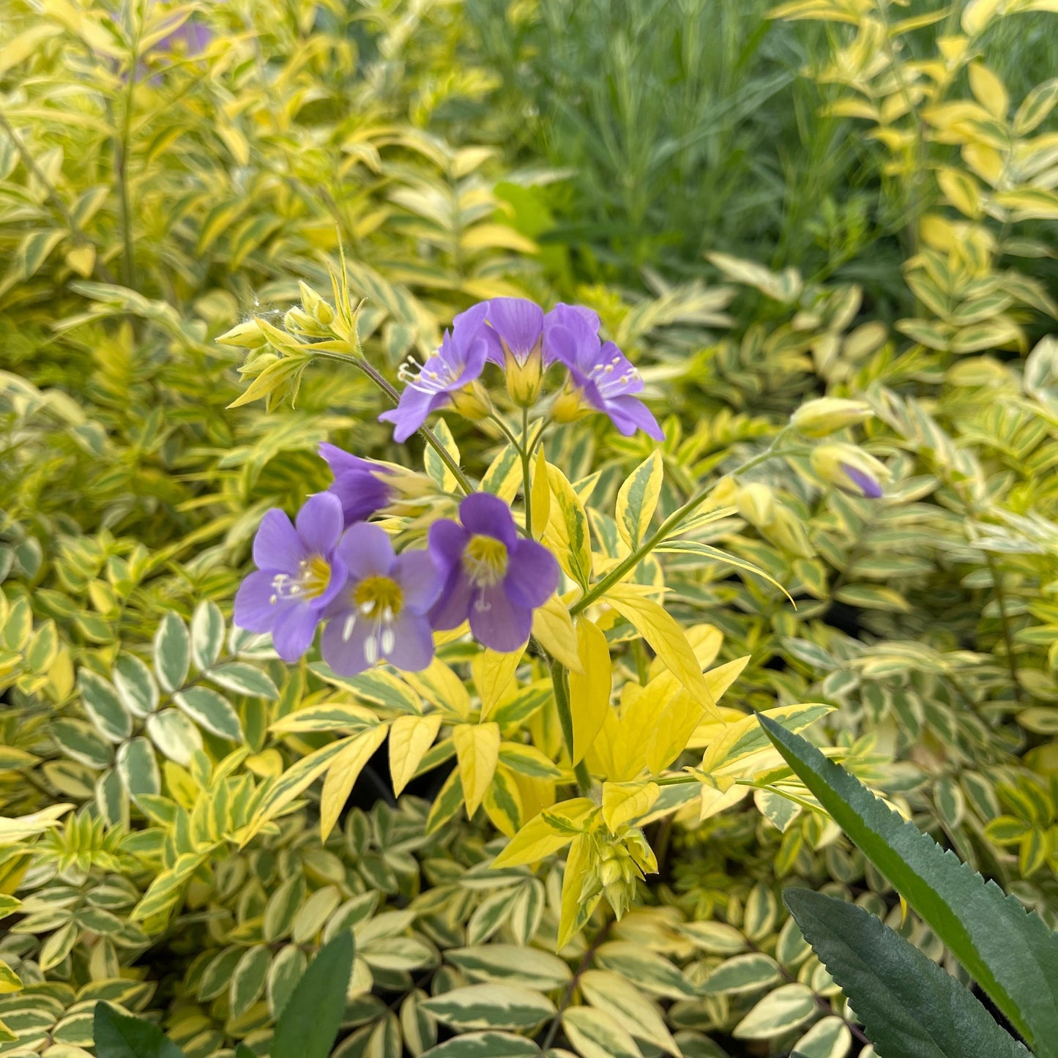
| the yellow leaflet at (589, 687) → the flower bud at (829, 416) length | 5.8 cm |
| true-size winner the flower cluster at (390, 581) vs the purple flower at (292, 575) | The flower cluster |
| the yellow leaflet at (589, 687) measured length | 2.2 cm |
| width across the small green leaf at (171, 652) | 0.7 cm |
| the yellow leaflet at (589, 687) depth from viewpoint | 20.2 cm |
